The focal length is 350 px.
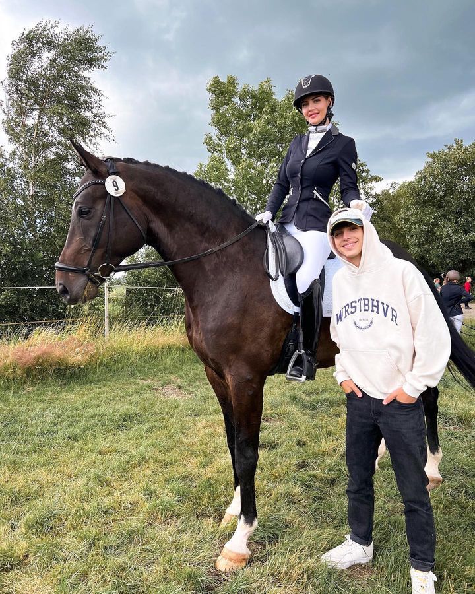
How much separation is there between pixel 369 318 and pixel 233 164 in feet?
46.1

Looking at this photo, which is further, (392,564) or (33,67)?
(33,67)

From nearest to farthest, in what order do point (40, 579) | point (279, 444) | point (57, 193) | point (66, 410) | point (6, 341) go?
1. point (40, 579)
2. point (279, 444)
3. point (66, 410)
4. point (6, 341)
5. point (57, 193)

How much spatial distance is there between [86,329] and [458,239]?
16.9 m

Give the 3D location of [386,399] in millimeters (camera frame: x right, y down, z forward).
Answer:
(745, 512, 1746)

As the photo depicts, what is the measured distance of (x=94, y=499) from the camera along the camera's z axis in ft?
9.11

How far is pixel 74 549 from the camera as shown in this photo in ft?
7.41

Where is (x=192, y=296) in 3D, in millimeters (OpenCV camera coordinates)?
(-314, -2, 2436)

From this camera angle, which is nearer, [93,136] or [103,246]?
[103,246]

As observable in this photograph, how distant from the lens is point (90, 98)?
16.2m

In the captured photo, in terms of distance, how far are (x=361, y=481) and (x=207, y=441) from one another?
2.16 m

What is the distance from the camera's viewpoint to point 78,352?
636cm

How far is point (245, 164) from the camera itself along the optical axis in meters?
13.2

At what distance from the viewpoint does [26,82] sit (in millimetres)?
15148

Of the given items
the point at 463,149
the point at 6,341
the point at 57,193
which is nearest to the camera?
the point at 6,341

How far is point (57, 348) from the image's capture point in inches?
241

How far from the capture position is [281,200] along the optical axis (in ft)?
9.43

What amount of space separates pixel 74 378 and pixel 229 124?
12850 mm

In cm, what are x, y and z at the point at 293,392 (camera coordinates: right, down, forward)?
(91, 154, 564)

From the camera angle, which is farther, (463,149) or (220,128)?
(463,149)

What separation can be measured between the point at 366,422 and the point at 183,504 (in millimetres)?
1664

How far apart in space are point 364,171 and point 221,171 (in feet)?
32.9

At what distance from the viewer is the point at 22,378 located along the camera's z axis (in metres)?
5.61
